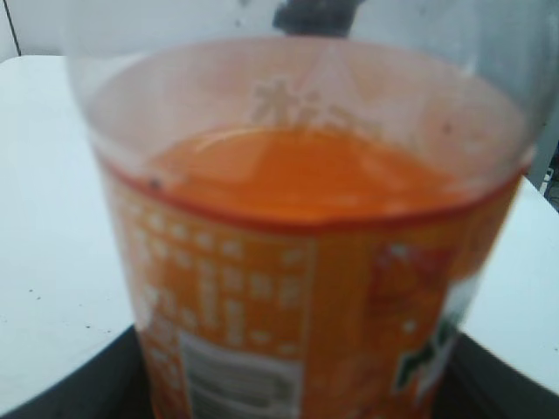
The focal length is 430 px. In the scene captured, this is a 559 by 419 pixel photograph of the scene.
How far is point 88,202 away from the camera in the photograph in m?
0.316

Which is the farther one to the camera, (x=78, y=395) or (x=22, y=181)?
(x=22, y=181)

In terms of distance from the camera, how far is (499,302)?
0.813 feet

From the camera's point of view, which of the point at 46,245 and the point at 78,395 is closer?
the point at 78,395

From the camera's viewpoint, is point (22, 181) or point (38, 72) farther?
point (38, 72)

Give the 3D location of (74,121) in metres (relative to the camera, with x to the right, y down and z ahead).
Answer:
(-0.201, -0.072, 0.424)

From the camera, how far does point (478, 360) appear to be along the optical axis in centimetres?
8.2

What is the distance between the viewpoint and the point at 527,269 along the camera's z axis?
0.271 metres

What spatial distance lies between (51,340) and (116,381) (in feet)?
0.551

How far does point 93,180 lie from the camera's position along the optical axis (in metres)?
0.340

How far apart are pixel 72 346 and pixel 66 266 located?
6.1 cm

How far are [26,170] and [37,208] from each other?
2.30 inches

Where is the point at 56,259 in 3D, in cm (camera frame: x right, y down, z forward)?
(-13.6, 3.9, 26.5)

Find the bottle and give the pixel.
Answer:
[297,263]

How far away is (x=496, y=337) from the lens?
228 mm

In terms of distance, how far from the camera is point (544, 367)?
0.701 ft

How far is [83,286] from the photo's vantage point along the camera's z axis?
0.248 metres

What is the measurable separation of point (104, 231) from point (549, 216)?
0.317 meters
